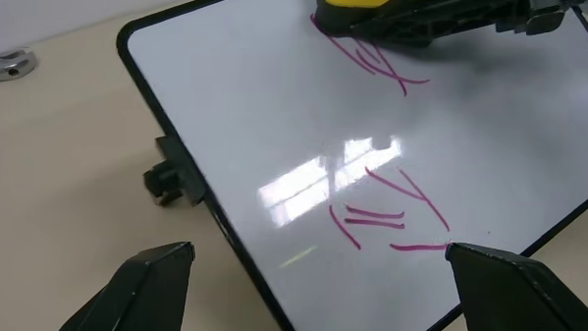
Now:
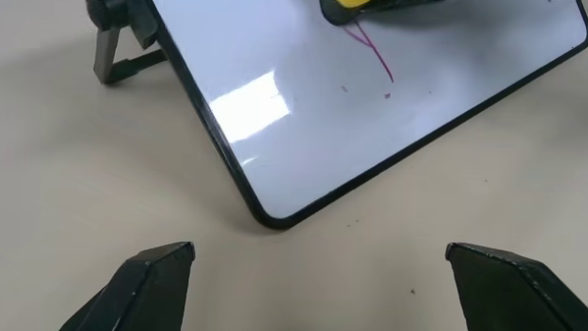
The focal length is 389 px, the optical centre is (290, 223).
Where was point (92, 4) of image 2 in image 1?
[148, 177]
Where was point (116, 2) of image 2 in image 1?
[168, 174]
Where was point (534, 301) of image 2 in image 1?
on the gripper
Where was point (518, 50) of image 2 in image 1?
[563, 182]
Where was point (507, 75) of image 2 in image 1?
[551, 209]
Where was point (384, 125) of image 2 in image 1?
[423, 276]
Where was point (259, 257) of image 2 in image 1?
out of view
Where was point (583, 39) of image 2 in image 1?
out of view
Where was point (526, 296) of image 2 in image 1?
on the gripper
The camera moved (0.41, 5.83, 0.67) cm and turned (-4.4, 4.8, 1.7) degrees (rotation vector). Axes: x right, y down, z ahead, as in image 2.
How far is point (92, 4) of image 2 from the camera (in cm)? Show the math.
Same point in image 1: (148, 177)
Lens distortion: small
With the camera's turn undone = (148, 177) rotated by (4.4, -4.8, -1.7) degrees = (106, 149)
Parallax in y = 149 - 4 = 145 px
Pixels from centre = 149 - 223 = -74 px
Depth = (focal length · move down - pixels from centre · move ahead) / parallax = (389 · 5.83 - (-74) · 0.67) / 145 = (2267.87 - (-49.58)) / 145 = 2317.45 / 145 = 16.0 cm
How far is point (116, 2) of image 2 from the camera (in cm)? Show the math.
Same point in image 1: (168, 174)
Lens distortion: small
With the camera's turn undone = (168, 174) rotated by (4.4, -4.8, -1.7) degrees = (127, 146)
Parallax in y = 146 - 2 = 144 px
Pixels from centre = 146 - 223 = -77 px
Depth = (focal length · move down - pixels from centre · move ahead) / parallax = (389 · 5.83 - (-77) · 0.67) / 144 = (2267.87 - (-51.59)) / 144 = 2319.46 / 144 = 16.1 cm
